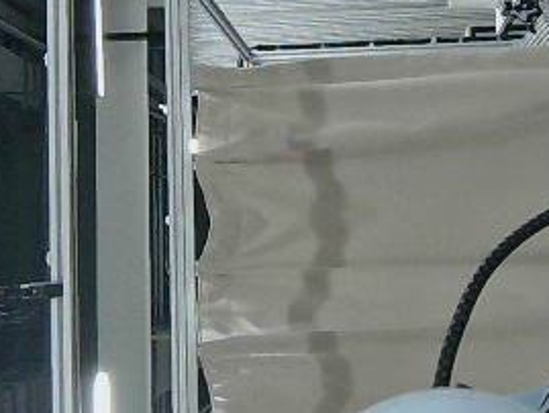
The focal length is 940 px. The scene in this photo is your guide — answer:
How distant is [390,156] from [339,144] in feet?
0.355

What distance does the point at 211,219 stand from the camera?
198.7cm

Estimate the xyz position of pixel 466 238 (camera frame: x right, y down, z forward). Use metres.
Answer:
(0.391, 0.065, 1.904)

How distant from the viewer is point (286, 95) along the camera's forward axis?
1.955 metres

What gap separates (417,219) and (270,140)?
13.61 inches

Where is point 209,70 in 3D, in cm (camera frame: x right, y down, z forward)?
(-13.6, -28.5, 197.8)

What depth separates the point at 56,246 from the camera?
136.5 centimetres

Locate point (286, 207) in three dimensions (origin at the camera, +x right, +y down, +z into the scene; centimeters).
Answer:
(2.6, 0.2, 196.2)

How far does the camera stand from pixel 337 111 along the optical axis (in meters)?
1.938

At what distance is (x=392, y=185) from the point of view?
6.313 feet

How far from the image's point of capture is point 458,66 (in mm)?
1905

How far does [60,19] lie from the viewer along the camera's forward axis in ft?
4.470

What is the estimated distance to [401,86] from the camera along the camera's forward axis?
1.917 metres

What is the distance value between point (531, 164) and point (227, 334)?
71.2 cm

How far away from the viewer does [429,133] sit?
1.910 meters
